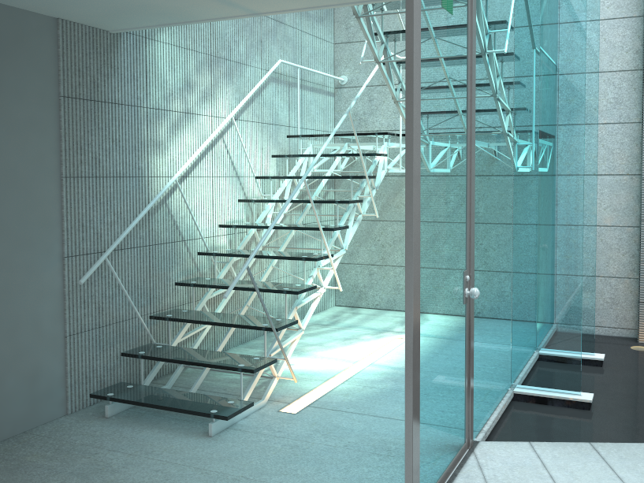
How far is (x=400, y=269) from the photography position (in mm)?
6245

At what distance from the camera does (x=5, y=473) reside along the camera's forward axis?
2931mm

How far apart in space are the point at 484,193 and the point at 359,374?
156 centimetres

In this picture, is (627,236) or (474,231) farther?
(627,236)

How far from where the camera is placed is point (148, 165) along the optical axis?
410cm

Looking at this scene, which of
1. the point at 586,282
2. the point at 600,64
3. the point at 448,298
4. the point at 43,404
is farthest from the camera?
the point at 600,64

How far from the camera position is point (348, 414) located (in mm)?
3588

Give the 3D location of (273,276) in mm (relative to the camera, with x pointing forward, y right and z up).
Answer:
(5493, -376, -270)

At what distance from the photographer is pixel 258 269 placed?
5.28 meters

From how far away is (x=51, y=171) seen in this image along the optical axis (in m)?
3.47

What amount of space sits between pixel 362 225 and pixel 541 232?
2.65 meters

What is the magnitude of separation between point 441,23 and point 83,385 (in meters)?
2.58

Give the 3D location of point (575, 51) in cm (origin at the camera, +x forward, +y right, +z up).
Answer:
(370, 136, 102)

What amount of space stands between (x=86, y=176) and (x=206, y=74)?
128 centimetres

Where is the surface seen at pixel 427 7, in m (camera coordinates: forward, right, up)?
(2.40, 0.37, 0.82)

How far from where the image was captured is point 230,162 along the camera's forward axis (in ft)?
16.0

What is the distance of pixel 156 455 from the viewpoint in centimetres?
310

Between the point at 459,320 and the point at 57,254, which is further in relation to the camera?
the point at 57,254

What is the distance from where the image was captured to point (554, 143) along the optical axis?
149 inches

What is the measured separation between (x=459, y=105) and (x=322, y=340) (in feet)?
9.01

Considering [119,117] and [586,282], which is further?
[586,282]

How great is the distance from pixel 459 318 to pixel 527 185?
128 centimetres

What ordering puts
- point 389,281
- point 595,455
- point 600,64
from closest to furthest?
point 595,455
point 600,64
point 389,281
